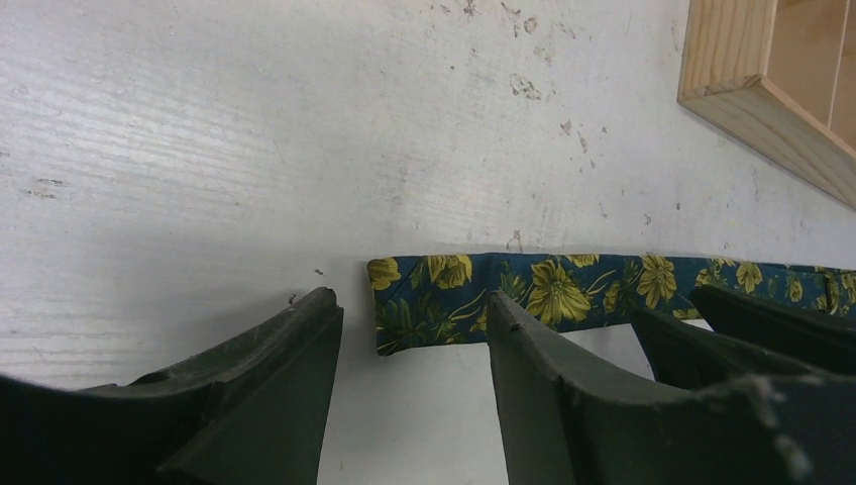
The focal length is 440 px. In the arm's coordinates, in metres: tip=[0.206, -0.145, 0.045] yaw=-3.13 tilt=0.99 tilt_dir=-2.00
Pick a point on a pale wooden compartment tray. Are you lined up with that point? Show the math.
Pale wooden compartment tray: at (771, 96)
Where the gripper would land if it went straight down: (375, 288)
Gap right in the picture: about 0.246 m
Gap up in the picture: about 0.107 m
Picture right, in the arm's axes = (cos(yaw), sin(yaw)) = (cos(-3.13), sin(-3.13)) = (-1.000, -0.012)
Picture up, in the arm's axes = (-sin(yaw), cos(yaw)) = (0.012, -1.000)
Move = gap right * picture right + gap up * picture up = 0.246 * (-1.000, -0.012) + 0.107 * (0.012, -1.000) = (-0.245, -0.110) m
Target = tip + move = (0.206, -0.145) + (-0.245, -0.110) = (-0.039, -0.255) m
Length of the move = sqrt((-0.245)^2 + (-0.110)^2) = 0.269 m
Lined up (within 0.02 m)? 0.269 >= 0.02, so no
